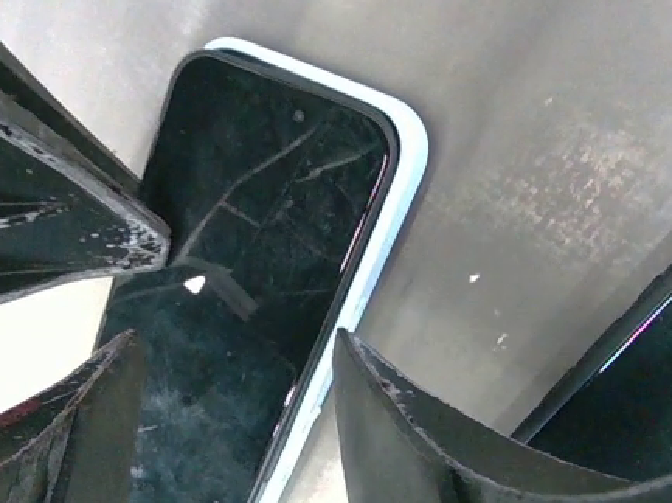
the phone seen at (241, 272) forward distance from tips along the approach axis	25 mm
